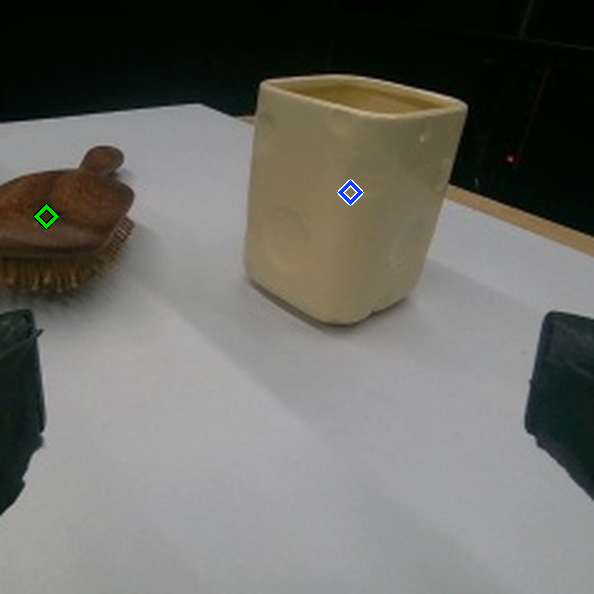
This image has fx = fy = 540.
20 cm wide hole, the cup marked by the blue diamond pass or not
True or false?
true
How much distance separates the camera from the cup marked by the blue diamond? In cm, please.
23.2 cm
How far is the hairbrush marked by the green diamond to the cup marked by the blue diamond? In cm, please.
14.0 cm
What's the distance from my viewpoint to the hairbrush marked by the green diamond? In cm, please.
25.0 cm
